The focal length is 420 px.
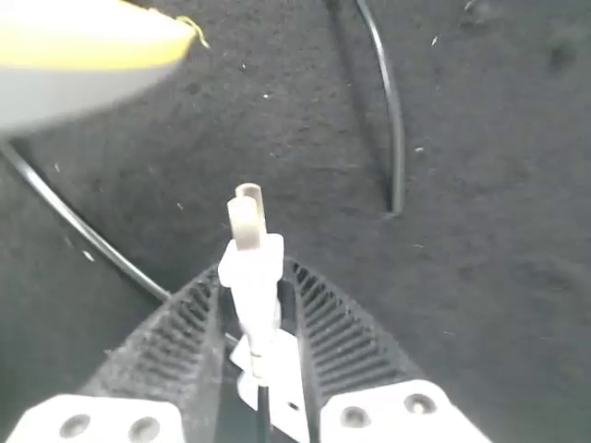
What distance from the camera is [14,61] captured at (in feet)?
0.22

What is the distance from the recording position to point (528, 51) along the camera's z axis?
223 mm

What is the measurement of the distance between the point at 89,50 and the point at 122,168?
109mm

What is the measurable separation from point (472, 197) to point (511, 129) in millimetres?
44

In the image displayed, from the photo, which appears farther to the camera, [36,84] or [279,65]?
[279,65]

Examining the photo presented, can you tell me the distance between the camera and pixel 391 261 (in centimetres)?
18.3

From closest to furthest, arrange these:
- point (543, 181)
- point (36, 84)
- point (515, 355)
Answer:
1. point (36, 84)
2. point (515, 355)
3. point (543, 181)

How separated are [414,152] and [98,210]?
14.2cm

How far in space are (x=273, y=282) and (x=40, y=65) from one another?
2.96 inches

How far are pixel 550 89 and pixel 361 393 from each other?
0.21 metres

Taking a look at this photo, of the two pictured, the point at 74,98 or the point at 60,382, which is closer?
the point at 74,98

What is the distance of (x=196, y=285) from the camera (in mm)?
111

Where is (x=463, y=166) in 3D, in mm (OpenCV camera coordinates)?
(82, -23, 200)

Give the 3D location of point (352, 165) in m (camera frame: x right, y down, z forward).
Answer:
(0.028, -0.023, 0.191)

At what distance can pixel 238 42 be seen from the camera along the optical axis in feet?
0.65

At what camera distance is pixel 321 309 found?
0.348ft

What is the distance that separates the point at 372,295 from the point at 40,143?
0.500 feet

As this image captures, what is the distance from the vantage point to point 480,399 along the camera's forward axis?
0.570ft

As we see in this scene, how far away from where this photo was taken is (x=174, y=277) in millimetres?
169

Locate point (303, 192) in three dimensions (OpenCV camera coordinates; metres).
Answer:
(0.006, -0.010, 0.185)

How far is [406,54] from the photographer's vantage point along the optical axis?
0.21 metres

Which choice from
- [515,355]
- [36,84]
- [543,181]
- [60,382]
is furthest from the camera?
[543,181]

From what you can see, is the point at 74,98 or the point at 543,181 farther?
the point at 543,181
